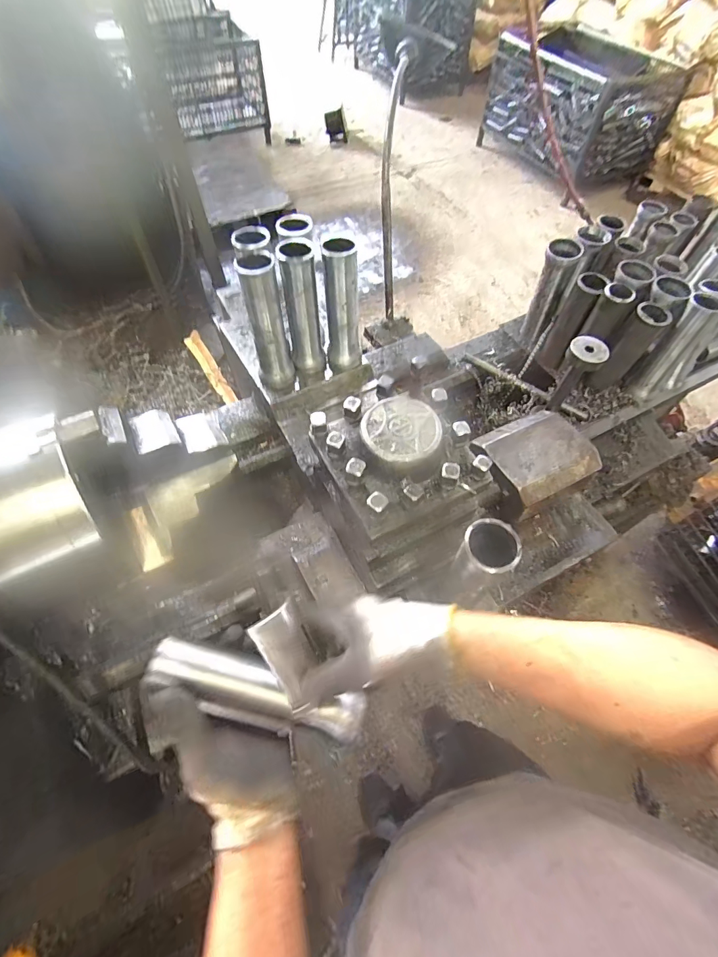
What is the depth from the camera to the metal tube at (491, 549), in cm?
39.0
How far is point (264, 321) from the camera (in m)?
0.585
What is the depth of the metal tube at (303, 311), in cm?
62.5
